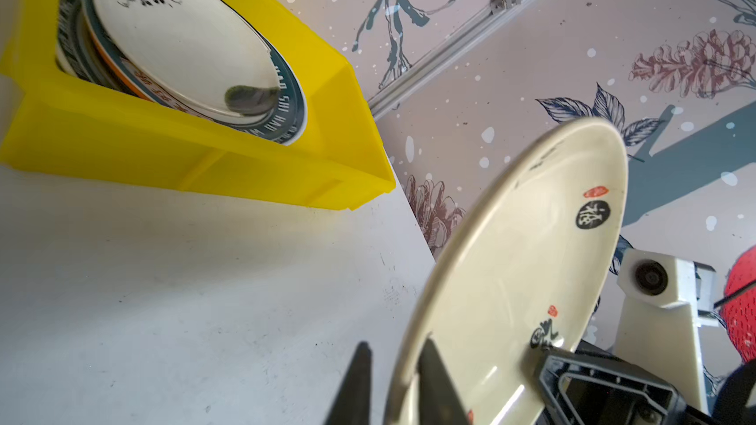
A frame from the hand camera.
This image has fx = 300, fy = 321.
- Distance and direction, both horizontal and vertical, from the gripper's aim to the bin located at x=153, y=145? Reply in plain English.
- 6.5 in left and 0.7 in up.
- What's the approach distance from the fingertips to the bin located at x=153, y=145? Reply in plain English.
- Approximately 5.2 in.
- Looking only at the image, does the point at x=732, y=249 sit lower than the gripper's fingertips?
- No.
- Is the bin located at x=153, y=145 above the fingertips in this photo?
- Yes.
